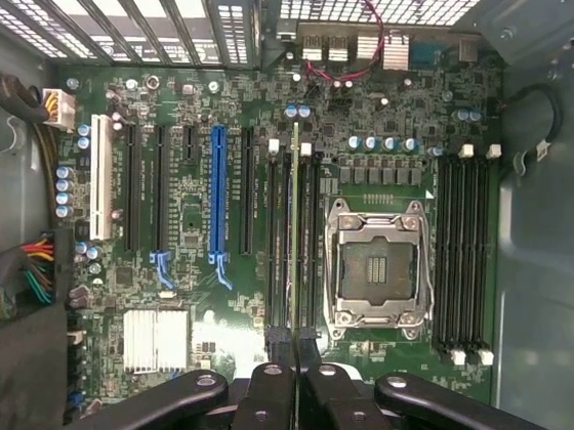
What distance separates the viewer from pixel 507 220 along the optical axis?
30.1cm

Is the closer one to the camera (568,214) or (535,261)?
(568,214)

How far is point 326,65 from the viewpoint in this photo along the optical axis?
0.29 meters

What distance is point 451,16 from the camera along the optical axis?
0.25m

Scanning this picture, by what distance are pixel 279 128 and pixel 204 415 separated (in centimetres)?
22.8

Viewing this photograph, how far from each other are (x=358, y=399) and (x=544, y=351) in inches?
8.93

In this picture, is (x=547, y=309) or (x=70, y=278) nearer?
(x=547, y=309)

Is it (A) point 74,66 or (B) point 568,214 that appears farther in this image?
(A) point 74,66

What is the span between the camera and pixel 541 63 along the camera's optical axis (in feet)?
0.81

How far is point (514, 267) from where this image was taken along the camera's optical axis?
292mm

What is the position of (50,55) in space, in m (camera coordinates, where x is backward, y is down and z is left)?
(-0.265, -0.108, 0.160)

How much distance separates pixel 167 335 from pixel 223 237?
0.08 metres

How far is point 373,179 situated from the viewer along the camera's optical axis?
0.29m

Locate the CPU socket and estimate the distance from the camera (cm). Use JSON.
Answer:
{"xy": [377, 267], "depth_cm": 29.8}

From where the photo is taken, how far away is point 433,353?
30.5 centimetres

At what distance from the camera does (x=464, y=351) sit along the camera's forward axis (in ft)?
0.96

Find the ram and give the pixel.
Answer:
[294,230]

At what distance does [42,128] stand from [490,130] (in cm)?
32.0

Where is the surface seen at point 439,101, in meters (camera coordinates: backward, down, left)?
(-0.301, -0.084, -0.113)
